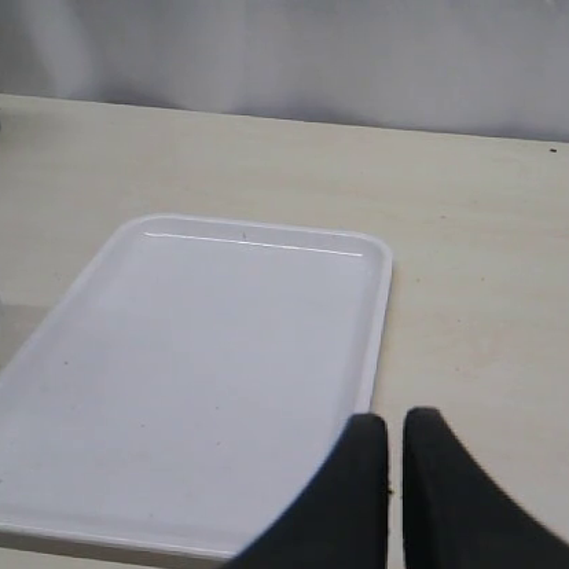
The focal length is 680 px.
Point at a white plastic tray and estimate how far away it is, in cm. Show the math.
Pixel: (197, 371)
Edges: (13, 361), (367, 407)
Size in the image = sqrt((367 - 13)^2 + (407 - 361)^2) = 357 px
True size ≈ 20.6 cm
Distance = focal length * true size / size in the image = 680 * 20.6 / 357 = 39.2 cm
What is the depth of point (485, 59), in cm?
64.4
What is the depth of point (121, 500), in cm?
33.0
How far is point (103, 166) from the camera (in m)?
0.607
